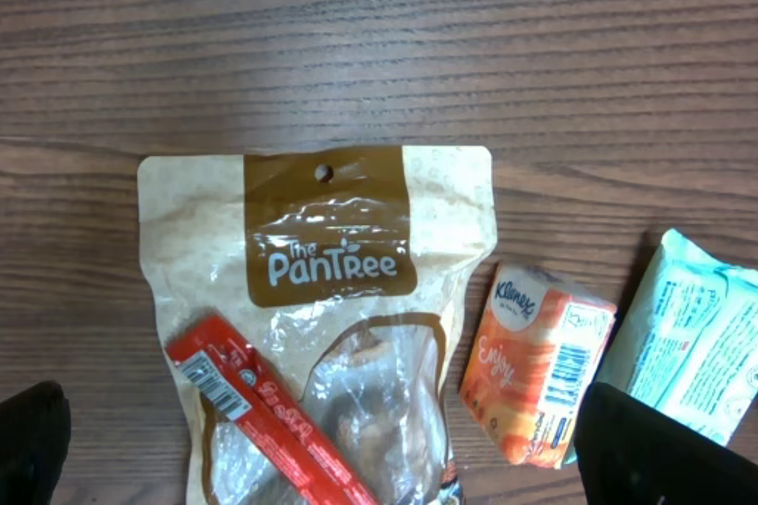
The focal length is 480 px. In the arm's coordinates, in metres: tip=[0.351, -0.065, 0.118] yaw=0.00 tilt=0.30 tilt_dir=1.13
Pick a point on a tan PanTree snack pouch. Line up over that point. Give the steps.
Tan PanTree snack pouch: at (325, 245)
Spot straight below the gripper: (280, 278)
Gap right in the picture ≈ 0.019 m
Gap up in the picture ≈ 0.013 m
Picture right, in the arm's axes = (cos(yaw), sin(yaw)) = (cos(0.00), sin(0.00)) = (1.000, 0.000)
Picture up, in the arm's axes = (-sin(yaw), cos(yaw)) = (0.000, 1.000)
Move = gap right × picture right + gap up × picture up = 0.019 × (1.000, 0.000) + 0.013 × (0.000, 1.000) = (0.019, 0.013) m
Goal = tip + move = (0.351, -0.065) + (0.019, 0.013) = (0.370, -0.052) m
Length of the move = √(0.019² + 0.013²) = 0.023 m
Lined up already (within 0.02 m)? 0.023 ≥ 0.02, so no
